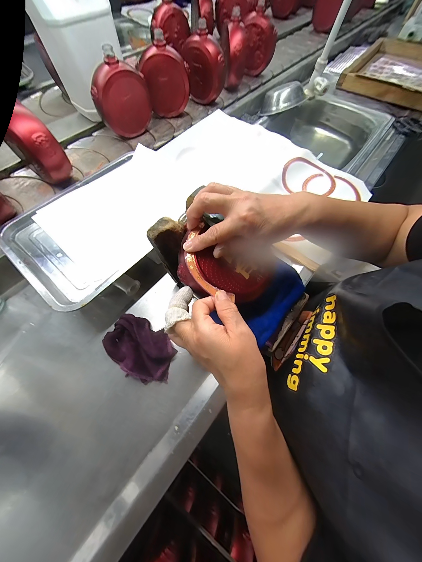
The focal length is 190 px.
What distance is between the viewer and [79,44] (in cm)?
39.2

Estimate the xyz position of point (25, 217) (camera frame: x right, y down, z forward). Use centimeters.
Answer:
(-35.9, -12.3, 36.0)

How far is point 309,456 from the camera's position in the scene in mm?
175

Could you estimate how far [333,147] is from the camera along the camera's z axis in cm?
66.9

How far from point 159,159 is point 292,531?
66.3cm

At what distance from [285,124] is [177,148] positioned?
17.90 inches

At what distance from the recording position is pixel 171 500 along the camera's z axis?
1.315 feet

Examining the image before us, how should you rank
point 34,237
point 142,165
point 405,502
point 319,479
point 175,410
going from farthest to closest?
point 142,165 → point 34,237 → point 175,410 → point 319,479 → point 405,502

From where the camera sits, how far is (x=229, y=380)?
7.06 inches

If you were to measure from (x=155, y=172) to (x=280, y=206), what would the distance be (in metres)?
0.391

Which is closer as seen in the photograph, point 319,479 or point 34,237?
point 319,479

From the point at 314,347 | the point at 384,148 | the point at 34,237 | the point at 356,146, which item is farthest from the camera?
the point at 356,146

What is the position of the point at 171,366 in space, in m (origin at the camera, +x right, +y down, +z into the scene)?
(-0.064, 0.141, 0.306)

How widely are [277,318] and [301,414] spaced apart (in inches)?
4.72

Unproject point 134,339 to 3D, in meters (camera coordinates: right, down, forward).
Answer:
(-0.122, 0.093, 0.299)

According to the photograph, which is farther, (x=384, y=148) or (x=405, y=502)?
(x=384, y=148)

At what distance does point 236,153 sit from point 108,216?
499 mm

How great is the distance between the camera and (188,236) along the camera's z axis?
250 millimetres

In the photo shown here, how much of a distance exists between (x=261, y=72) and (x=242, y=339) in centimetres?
104.1

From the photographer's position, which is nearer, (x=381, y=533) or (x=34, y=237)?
(x=381, y=533)

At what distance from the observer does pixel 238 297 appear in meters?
0.250

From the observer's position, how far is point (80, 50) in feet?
1.310

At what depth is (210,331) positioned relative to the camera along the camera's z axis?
0.613 ft
